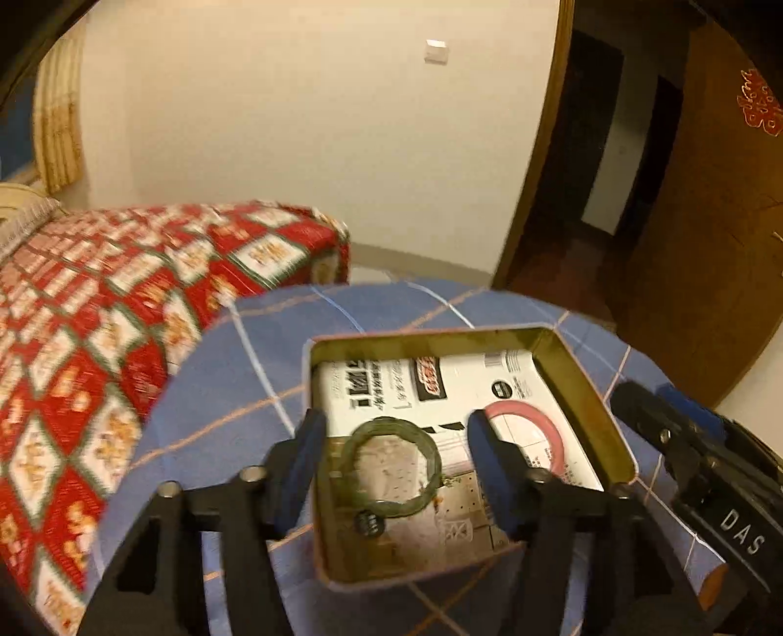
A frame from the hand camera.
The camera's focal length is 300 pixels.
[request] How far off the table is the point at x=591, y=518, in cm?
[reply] about 12.0 centimeters
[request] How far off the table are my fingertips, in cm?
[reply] about 6.6 centimeters
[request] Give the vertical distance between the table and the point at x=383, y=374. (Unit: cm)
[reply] about 0.0 centimeters
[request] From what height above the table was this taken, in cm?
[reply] about 18.4 centimeters
